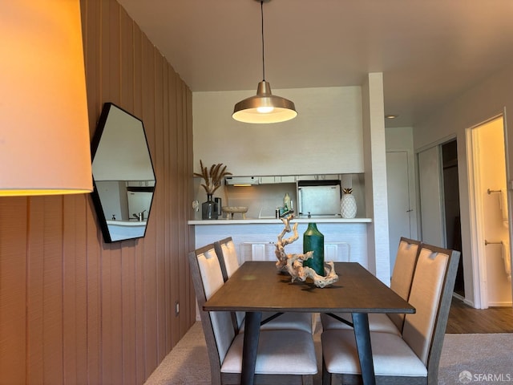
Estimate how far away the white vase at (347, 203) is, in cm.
347.3
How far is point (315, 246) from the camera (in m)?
1.947
